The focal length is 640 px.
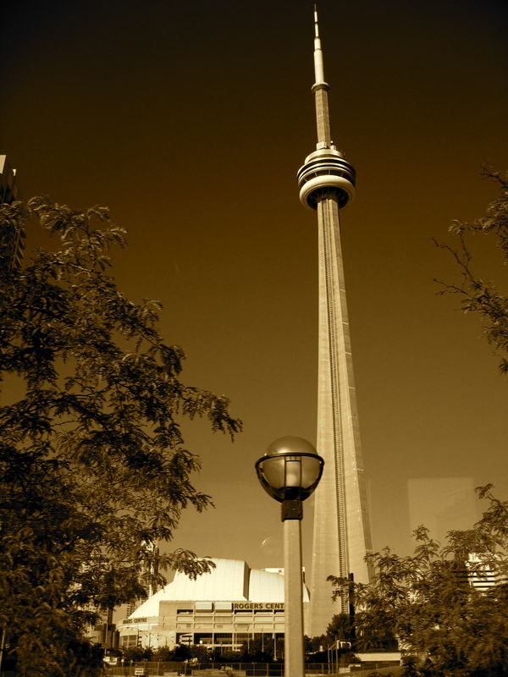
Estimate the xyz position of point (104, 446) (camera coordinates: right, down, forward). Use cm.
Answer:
(-156, 112, 670)

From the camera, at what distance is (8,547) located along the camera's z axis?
5750 millimetres

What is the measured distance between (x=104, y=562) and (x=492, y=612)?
5.19m

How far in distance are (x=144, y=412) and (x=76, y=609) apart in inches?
105

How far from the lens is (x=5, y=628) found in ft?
17.5

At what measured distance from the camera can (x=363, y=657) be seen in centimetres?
6062

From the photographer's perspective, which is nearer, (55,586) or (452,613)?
(55,586)

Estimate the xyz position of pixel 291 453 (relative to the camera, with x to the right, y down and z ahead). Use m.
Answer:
(0.31, 0.95, 5.32)

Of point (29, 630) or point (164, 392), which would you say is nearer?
point (29, 630)

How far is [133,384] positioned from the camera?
6.72 metres

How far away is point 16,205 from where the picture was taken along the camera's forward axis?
7102 millimetres

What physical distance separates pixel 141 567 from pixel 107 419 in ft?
6.52

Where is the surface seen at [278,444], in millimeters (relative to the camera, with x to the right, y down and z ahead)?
(203, 894, 5414)

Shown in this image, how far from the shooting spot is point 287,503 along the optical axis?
17.6ft

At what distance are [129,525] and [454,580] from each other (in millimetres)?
7101

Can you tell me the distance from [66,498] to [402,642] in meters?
8.90

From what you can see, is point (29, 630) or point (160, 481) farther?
point (160, 481)

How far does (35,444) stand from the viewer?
6.86 m

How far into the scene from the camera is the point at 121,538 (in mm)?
8359

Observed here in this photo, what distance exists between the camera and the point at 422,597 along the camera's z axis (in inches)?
569

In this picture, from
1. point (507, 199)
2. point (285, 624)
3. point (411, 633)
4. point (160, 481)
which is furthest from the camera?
point (411, 633)

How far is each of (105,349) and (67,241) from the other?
4.48 ft

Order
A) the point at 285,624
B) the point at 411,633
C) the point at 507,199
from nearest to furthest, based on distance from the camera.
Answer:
1. the point at 285,624
2. the point at 507,199
3. the point at 411,633
